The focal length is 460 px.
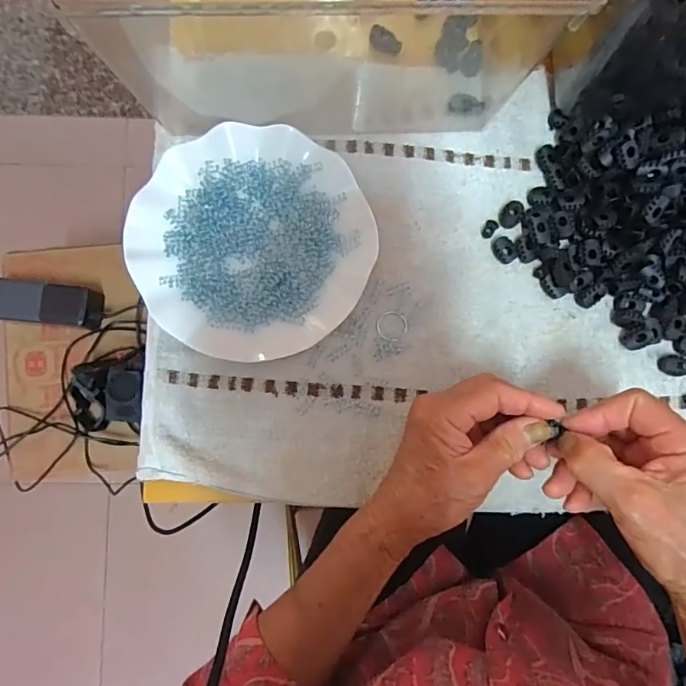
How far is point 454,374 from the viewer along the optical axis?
14.80 inches

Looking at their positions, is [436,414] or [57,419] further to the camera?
[57,419]

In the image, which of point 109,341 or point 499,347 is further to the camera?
point 109,341

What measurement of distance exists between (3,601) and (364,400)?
1275 millimetres

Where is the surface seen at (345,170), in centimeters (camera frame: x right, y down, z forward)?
(0.2, -13.6, 36.7)

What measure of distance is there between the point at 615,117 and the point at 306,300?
0.950 ft

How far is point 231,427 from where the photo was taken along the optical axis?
36.8 cm

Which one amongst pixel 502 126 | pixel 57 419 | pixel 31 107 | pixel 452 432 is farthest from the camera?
pixel 31 107

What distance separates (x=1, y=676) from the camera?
107.2 centimetres

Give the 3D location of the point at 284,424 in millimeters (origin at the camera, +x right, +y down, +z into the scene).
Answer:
(-46, 65, 367)

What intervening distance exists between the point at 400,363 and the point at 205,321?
157 mm

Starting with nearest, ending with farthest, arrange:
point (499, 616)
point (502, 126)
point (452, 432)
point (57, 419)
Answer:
point (452, 432) → point (499, 616) → point (502, 126) → point (57, 419)

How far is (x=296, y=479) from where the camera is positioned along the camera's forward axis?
36.5 cm

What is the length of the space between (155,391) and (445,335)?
23.6 cm

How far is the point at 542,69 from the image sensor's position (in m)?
0.395

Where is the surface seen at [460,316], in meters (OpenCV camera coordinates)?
(0.097, -0.022, 0.381)

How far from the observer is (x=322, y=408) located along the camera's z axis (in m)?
0.370

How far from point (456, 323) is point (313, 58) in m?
0.261

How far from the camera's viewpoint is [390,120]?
395 mm

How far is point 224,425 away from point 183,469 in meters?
0.045

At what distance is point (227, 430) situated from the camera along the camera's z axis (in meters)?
0.367

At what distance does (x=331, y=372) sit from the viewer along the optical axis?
0.372 meters
